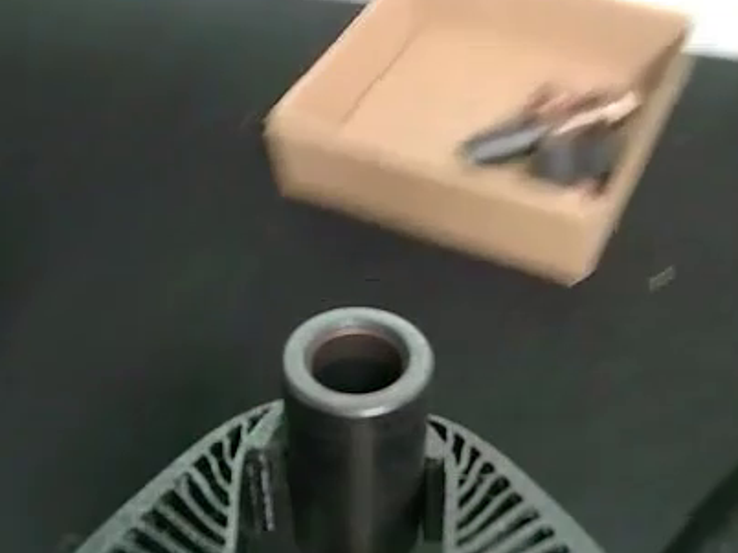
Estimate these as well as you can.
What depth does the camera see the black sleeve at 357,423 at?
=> About 4.0 in.
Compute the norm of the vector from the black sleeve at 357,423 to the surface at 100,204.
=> About 13.8 in.
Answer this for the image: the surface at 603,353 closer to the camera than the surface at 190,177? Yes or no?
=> Yes.
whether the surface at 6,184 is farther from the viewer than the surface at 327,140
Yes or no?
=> Yes.
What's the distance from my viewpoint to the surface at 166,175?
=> About 17.1 in.
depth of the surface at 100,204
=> About 16.6 in.
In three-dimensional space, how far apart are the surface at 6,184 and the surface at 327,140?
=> About 7.3 in.
